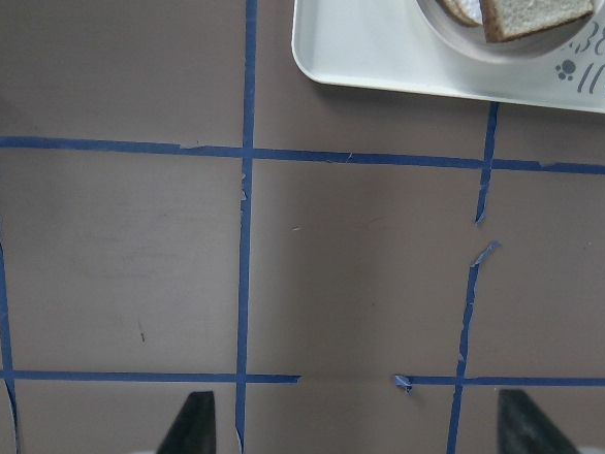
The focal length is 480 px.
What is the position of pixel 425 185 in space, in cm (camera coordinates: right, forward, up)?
(12.5, 48.0, 4.2)

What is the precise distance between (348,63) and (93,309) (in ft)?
1.170

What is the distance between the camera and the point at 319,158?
47.5 cm

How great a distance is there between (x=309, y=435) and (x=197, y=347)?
0.162 metres

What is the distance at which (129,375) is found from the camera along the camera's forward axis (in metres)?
0.514

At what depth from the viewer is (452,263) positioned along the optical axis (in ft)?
1.627

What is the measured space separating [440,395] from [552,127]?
1.020 ft

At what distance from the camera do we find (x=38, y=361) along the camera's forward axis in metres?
0.508

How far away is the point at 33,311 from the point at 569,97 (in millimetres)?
584

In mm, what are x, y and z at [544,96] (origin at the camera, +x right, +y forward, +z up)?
(240, 467, 130)

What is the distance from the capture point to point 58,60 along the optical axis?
0.451 meters

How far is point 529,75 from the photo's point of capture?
1.522 ft

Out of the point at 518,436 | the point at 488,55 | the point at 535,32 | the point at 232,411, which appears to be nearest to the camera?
the point at 518,436

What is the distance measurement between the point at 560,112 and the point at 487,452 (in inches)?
15.23

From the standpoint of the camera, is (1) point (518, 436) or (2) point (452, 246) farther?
(2) point (452, 246)

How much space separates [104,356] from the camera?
1.669ft

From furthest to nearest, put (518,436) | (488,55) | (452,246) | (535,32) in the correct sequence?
(452,246), (488,55), (535,32), (518,436)

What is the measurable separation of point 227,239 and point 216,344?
0.375ft

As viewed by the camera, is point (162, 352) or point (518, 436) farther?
point (162, 352)

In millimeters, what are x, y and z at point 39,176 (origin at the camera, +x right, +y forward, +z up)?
(-255, 471, 49)

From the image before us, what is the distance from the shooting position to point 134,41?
45.0 centimetres

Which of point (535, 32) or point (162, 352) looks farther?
point (162, 352)

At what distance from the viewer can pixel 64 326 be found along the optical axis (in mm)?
501
